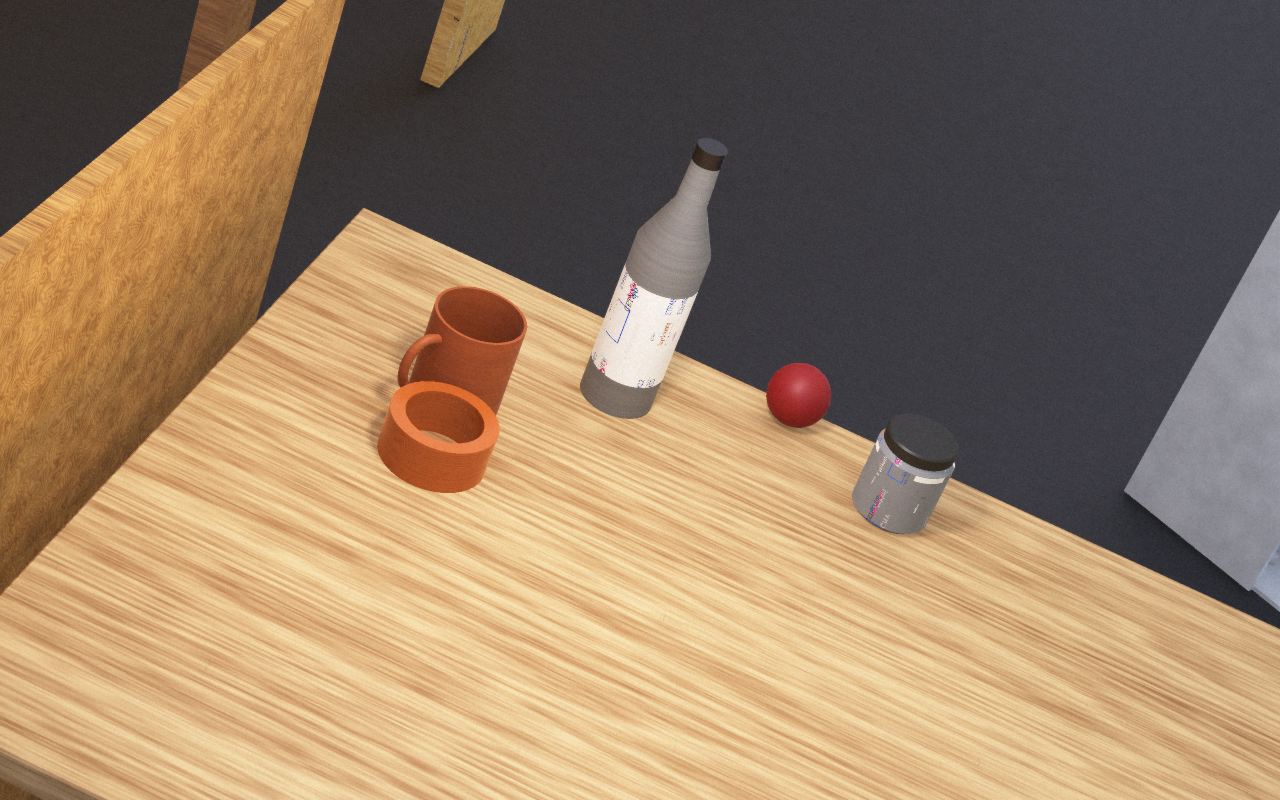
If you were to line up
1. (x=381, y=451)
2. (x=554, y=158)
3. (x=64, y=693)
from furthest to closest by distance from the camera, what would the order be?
1. (x=554, y=158)
2. (x=381, y=451)
3. (x=64, y=693)

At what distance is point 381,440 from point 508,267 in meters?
1.867

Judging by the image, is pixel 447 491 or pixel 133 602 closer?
pixel 133 602

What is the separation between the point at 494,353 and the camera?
2290 mm

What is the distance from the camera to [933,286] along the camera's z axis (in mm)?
4512

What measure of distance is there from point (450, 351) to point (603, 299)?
6.034 ft

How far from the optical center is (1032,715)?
226.2 cm

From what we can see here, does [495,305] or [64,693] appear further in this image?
[495,305]

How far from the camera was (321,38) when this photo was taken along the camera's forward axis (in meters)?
2.466

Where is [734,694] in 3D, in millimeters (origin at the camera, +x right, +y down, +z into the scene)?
(83, 260, 2152)

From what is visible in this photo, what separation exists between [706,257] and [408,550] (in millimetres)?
421

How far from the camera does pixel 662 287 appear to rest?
2.341m

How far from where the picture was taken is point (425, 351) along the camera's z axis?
2.317m

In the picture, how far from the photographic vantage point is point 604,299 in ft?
13.527

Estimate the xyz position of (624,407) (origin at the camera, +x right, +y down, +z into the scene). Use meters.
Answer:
(-0.015, 0.007, 2.424)

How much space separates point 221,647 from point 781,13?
3.468 m

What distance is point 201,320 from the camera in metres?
2.503
